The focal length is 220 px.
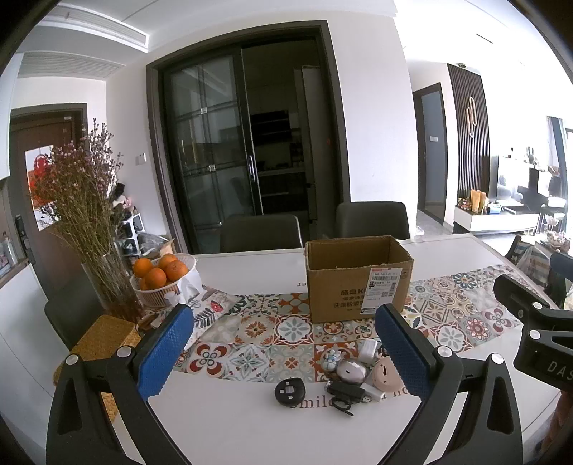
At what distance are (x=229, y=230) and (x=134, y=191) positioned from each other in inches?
56.42

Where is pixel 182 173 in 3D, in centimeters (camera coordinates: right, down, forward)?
(-89.5, -61.8, 172.9)

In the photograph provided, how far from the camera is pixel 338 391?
30.6 cm

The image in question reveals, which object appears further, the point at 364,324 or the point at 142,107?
the point at 142,107

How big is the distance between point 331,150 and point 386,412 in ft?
5.828

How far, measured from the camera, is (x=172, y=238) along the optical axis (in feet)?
6.153

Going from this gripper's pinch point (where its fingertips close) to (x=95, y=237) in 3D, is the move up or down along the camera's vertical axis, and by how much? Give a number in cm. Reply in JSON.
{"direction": "up", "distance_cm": 4.9}

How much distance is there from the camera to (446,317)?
421mm

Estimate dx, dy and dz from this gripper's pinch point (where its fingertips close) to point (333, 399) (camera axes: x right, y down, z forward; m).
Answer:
(0.086, 0.236, 0.174)

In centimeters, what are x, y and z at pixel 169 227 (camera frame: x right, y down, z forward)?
(-105.1, -14.4, 183.7)

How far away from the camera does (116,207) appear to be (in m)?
1.548

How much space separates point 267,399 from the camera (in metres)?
0.329

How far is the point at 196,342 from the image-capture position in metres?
0.474

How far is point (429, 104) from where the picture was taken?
2.472m

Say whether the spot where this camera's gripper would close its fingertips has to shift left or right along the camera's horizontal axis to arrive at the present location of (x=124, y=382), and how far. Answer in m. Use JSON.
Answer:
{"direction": "left", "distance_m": 0.053}

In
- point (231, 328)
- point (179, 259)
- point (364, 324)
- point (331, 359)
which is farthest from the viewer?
point (179, 259)

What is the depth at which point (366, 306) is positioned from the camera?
18.07 inches

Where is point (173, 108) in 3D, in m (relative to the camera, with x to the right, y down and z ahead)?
(-0.958, -1.177, 1.476)

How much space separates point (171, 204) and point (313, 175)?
127.9 cm

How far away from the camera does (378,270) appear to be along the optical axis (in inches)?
16.46

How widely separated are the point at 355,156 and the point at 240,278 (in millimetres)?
1265

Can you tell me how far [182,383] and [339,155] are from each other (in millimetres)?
1626

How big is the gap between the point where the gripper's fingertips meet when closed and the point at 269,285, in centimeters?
55.8

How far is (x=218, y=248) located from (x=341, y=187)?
1.239 m

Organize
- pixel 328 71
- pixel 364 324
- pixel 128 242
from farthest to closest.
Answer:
pixel 128 242 → pixel 328 71 → pixel 364 324

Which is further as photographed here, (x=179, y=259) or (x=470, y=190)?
(x=470, y=190)

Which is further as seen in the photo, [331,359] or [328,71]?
[328,71]
